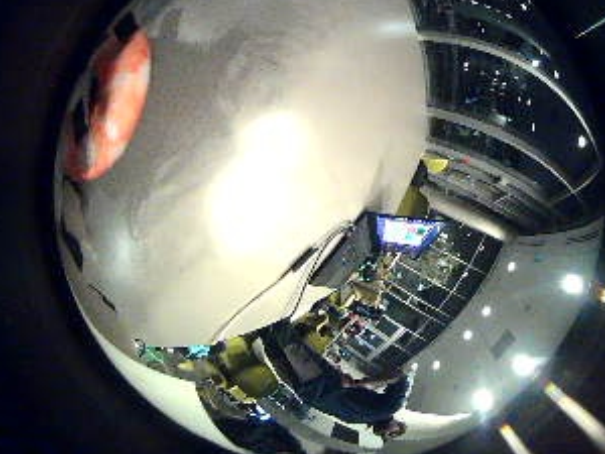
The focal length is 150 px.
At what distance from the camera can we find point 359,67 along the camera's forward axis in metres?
0.135

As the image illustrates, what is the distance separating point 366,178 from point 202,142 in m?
0.329

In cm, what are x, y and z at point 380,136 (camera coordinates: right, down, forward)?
(17.1, -19.9, 27.0)

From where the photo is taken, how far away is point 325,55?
0.104 meters

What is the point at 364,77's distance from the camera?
15.1 cm

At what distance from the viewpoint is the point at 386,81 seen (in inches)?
7.07

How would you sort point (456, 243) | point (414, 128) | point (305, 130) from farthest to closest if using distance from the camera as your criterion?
point (456, 243) > point (414, 128) > point (305, 130)

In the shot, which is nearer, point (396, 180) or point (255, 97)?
point (255, 97)

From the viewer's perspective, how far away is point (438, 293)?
4123 millimetres

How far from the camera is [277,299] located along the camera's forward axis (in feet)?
1.142

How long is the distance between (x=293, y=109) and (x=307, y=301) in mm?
526

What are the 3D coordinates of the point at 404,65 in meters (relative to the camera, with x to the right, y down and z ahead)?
(0.233, -0.376, 0.172)

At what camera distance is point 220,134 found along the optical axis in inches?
4.36

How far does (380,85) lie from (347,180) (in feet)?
0.668

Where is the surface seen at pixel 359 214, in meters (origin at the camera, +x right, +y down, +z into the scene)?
(0.164, -0.031, 0.416)

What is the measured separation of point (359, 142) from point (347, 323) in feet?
10.823

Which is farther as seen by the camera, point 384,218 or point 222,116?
point 384,218

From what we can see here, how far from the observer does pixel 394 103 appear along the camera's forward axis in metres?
0.235

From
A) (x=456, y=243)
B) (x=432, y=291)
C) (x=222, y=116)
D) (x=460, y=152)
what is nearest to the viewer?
(x=222, y=116)

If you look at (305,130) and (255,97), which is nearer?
(255,97)

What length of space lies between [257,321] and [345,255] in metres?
0.302

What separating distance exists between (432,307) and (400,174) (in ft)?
21.806

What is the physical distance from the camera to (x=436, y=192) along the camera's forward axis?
3386 millimetres
